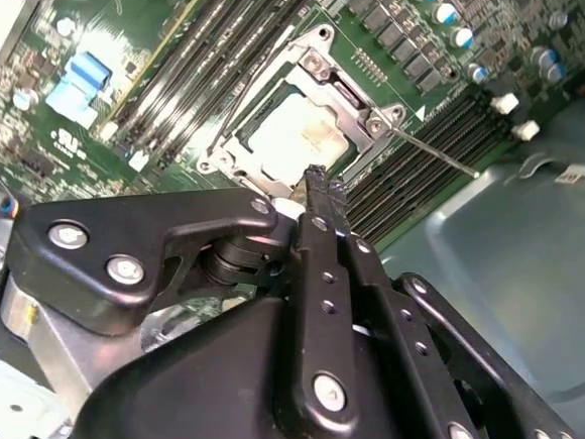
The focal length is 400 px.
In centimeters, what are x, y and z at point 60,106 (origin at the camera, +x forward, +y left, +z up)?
(19.9, 11.8, 5.7)

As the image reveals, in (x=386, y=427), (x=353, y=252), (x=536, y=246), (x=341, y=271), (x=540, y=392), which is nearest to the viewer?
(x=386, y=427)

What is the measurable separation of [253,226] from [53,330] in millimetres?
53

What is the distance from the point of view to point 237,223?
0.10 m

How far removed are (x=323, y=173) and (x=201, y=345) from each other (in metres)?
0.11

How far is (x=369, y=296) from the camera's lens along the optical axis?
3.97 inches

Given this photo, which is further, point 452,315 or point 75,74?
point 75,74

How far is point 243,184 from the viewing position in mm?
227

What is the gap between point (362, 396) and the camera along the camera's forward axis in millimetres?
74

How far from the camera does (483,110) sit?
0.21 meters

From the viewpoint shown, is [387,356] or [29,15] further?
[29,15]

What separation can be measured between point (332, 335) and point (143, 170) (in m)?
0.19

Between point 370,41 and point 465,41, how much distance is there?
0.04 m

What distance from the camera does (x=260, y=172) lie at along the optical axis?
222 mm

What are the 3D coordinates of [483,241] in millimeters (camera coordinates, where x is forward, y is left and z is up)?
(207, -98, -11)

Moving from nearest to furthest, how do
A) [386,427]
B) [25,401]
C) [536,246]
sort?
[386,427], [536,246], [25,401]

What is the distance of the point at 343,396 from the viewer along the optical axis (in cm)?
6.3

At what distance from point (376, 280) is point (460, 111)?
14.2 centimetres

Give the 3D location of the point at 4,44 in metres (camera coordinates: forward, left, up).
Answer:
(0.187, 0.137, 0.083)

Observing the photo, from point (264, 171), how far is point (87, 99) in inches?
3.87

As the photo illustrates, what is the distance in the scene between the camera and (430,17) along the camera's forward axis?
19.1 centimetres

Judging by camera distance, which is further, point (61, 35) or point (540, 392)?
point (61, 35)

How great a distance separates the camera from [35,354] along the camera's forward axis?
0.234ft
